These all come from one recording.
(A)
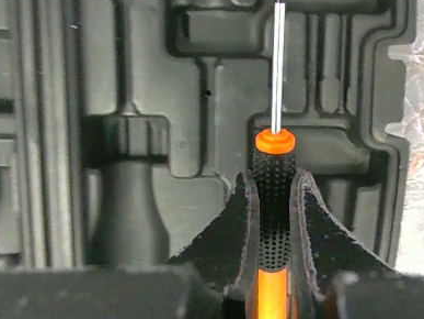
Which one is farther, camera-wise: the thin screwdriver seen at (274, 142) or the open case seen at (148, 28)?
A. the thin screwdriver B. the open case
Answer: B.
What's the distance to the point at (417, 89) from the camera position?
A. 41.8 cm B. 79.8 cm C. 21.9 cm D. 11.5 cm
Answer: C.
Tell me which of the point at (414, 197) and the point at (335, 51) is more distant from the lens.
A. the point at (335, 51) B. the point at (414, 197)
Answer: B.
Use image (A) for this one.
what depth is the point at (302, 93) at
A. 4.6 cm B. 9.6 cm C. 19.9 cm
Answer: C.
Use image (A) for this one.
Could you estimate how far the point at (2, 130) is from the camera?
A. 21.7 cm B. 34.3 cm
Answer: A.
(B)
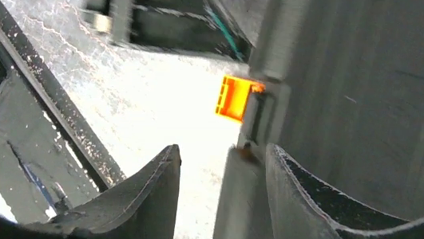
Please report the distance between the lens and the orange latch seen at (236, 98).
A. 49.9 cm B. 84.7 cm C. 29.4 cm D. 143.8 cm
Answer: C.
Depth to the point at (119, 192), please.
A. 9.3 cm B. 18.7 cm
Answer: A.
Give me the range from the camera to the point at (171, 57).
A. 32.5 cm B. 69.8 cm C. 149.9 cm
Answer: A.
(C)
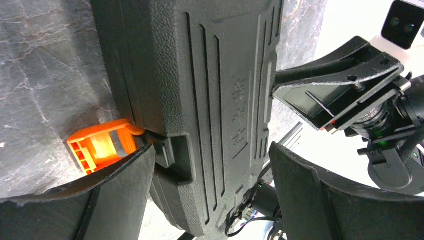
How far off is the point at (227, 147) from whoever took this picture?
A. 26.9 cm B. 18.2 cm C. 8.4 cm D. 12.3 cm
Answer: B.
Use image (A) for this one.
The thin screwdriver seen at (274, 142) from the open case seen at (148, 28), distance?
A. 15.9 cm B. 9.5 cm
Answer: B.
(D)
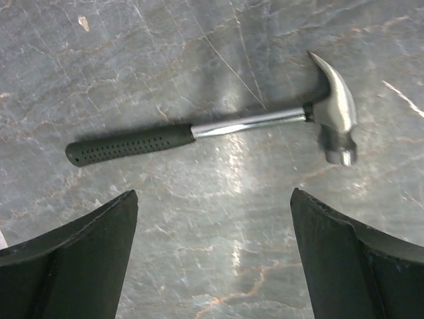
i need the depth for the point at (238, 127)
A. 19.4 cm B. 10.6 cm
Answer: A.
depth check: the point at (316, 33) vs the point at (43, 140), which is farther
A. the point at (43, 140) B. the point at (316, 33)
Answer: A.
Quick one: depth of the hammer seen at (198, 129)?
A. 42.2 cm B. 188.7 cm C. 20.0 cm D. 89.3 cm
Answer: C.
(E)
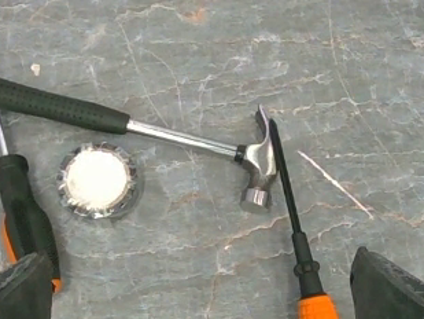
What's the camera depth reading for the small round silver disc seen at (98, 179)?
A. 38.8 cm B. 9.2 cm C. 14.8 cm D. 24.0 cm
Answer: A.
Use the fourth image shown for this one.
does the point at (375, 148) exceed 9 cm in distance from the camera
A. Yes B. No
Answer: A.
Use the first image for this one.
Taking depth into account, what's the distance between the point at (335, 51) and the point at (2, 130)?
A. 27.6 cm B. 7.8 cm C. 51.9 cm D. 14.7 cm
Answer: D.
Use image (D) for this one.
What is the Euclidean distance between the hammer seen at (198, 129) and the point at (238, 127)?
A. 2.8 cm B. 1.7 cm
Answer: A.
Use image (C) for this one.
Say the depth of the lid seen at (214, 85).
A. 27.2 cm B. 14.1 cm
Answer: B.
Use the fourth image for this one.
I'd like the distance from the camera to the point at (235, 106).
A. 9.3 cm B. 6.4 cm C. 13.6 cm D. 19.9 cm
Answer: D.
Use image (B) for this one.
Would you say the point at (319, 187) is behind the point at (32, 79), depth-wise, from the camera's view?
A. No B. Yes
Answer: A.
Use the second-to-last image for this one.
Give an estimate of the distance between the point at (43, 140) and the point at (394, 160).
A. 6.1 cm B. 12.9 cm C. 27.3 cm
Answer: C.
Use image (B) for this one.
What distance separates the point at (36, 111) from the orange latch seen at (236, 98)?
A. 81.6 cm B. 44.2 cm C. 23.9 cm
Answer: C.
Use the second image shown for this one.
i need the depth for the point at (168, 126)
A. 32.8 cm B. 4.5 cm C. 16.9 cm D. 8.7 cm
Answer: A.
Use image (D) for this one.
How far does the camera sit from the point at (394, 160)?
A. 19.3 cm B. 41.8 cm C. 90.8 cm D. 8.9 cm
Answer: A.
